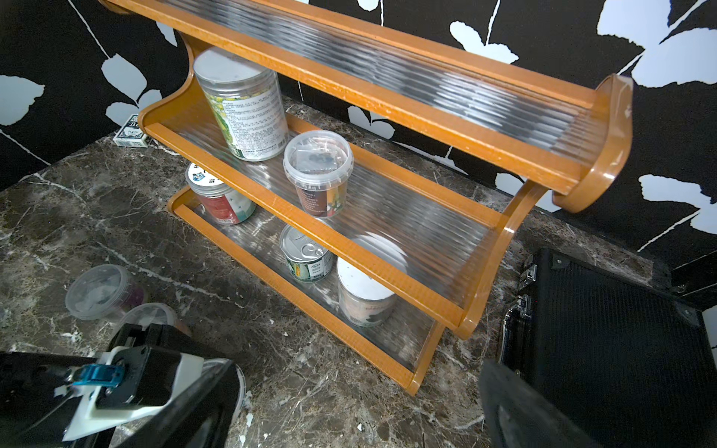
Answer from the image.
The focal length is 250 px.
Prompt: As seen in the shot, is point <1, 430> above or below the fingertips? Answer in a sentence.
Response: In the shot, point <1, 430> is below the fingertips.

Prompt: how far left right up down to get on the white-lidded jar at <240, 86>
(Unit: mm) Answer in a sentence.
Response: Pointing the fingers straight at the white-lidded jar at <240, 86> calls for a shift of 120mm to the left and 96mm up.

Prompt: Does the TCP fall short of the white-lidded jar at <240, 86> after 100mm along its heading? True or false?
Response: True

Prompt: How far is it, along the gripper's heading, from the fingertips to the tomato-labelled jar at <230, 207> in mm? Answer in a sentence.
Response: In the pointing direction, the distance still to close between the jaws and the tomato-labelled jar at <230, 207> is 322mm.

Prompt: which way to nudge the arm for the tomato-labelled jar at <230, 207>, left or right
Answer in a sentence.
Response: In the photo, the tomato-labelled jar at <230, 207> is found to the left of the gripper.

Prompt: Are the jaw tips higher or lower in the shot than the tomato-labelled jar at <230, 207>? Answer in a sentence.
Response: In the shot, the jaw tips appear lower than the tomato-labelled jar at <230, 207>.

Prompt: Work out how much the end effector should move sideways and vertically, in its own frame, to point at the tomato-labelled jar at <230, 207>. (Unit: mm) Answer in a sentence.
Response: The alignment correction needed for the tomato-labelled jar at <230, 207> in the gripper's own frame is 210mm to the left and 67mm down.

